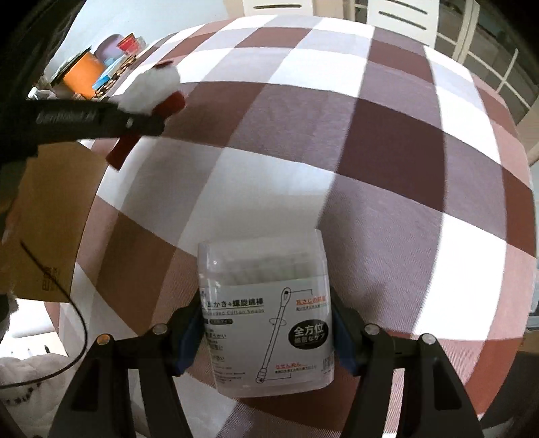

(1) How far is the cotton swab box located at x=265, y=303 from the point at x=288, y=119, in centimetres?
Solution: 14.6
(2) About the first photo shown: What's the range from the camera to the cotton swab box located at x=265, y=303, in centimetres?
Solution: 8.6
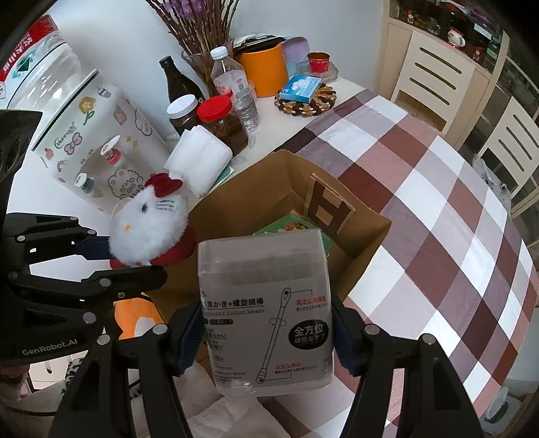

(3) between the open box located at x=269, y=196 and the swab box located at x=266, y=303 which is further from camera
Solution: open box
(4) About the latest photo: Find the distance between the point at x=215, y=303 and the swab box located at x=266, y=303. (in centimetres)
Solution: 2.3
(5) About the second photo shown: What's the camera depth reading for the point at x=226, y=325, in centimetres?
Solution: 8.7
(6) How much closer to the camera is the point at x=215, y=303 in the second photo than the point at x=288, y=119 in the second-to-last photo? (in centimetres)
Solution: 6.8
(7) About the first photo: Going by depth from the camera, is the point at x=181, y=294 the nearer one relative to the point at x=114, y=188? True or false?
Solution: true
